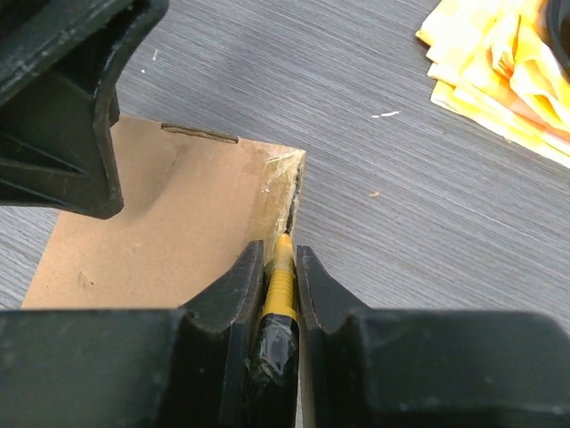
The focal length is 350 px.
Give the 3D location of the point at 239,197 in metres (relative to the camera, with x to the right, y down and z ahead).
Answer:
(-0.027, -0.009, 0.200)

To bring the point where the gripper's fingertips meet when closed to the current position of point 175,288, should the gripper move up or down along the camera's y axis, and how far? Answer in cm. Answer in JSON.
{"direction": "down", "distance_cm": 2.3}

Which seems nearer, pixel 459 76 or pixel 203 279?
pixel 203 279

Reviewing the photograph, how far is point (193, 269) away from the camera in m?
0.193

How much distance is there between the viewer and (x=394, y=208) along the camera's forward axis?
0.244 metres

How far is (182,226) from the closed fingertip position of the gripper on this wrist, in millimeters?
76

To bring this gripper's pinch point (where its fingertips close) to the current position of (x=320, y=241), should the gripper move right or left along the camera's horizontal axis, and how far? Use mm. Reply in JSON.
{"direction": "right", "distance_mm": 25}

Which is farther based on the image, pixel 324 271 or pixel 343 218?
pixel 343 218

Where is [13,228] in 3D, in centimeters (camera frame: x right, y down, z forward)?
(-17.9, 1.0, 22.7)

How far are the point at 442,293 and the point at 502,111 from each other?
151 millimetres

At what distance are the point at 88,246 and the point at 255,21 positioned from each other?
218mm

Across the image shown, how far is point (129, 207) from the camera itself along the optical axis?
204mm

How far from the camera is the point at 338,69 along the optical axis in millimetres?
277

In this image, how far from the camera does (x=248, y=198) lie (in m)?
0.199

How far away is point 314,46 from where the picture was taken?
28.3 centimetres

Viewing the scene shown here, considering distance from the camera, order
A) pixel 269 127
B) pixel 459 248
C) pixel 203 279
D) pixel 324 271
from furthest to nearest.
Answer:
pixel 269 127 → pixel 459 248 → pixel 203 279 → pixel 324 271

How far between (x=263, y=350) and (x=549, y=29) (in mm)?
326

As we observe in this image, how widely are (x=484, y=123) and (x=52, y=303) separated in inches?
12.39

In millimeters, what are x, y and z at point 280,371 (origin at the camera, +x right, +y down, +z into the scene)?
(-1, 38, 83)

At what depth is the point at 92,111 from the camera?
4.37 inches

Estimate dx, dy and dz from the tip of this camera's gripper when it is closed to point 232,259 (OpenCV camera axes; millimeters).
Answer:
(-27, 8, 43)

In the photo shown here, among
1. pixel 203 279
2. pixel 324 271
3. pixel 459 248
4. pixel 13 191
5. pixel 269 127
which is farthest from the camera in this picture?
pixel 269 127

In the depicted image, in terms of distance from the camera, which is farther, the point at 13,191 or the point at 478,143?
the point at 478,143

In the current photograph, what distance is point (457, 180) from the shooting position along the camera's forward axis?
25.3 cm

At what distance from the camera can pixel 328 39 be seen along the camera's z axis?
28.6 centimetres

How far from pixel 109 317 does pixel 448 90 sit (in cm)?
29.9

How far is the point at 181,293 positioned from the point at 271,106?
15.2 centimetres
